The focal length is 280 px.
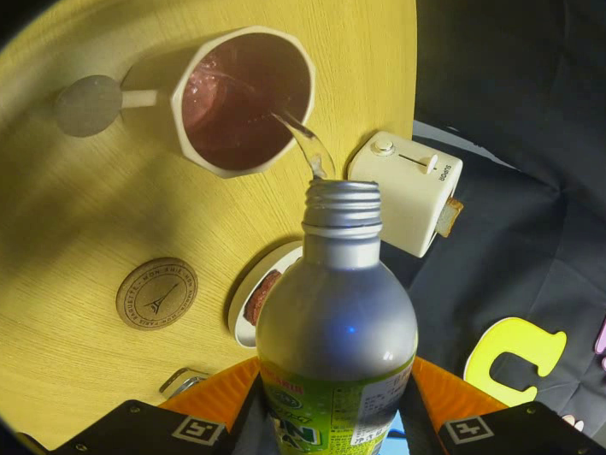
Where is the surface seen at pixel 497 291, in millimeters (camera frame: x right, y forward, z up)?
(477, 556, -175)

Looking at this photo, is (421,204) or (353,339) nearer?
(353,339)

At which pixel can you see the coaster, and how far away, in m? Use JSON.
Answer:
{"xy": [156, 293], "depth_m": 0.218}

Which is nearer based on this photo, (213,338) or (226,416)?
(226,416)

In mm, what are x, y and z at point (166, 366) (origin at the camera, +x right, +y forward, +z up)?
(-169, 264, -181)

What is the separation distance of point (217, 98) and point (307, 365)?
166 mm

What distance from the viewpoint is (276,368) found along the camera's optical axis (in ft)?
0.285

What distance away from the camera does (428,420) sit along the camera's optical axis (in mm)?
68

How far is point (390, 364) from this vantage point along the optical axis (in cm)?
8.0

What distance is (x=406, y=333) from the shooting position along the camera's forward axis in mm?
86

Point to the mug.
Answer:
(244,100)

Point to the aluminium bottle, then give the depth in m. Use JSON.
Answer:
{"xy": [336, 331], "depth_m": 0.080}

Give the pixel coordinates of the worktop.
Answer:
(40, 211)

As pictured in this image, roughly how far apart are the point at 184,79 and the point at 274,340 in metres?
0.102

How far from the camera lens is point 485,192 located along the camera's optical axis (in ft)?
2.254

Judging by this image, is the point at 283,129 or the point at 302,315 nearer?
the point at 302,315

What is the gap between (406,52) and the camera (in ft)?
1.121

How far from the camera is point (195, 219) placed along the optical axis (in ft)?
0.741

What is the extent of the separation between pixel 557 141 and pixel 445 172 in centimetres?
54.0

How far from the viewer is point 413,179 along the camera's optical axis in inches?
13.22

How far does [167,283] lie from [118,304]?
0.175ft
